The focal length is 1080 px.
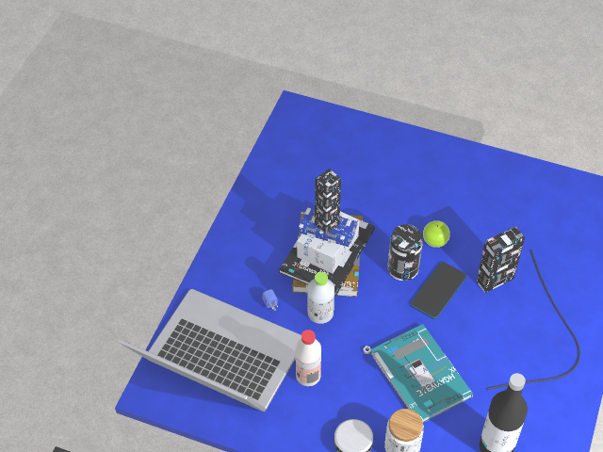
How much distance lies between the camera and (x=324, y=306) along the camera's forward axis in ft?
8.256

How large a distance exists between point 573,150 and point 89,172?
1.812m

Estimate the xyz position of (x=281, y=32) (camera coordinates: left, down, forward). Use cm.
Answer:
(8.4, -79.9, 446.7)

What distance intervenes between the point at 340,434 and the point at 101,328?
146.8cm

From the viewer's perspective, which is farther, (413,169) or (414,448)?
(413,169)

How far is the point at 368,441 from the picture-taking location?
2.354 m

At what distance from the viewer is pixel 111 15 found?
4.534 m

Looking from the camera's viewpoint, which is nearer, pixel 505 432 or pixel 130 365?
pixel 505 432

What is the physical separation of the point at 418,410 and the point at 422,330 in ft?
0.678

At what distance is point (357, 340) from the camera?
254.7 centimetres

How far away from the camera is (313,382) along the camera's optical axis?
2.466 m

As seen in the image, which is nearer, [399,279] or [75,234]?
[399,279]

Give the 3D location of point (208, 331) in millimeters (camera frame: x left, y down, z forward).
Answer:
(218, 250, 2549)

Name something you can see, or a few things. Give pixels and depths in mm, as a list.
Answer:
- can (353, 437): 2360 mm

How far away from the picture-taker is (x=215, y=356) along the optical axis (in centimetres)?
250.9

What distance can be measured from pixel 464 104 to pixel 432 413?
204.2 cm

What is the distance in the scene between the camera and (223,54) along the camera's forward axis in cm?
439.3

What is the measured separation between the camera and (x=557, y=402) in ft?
8.027
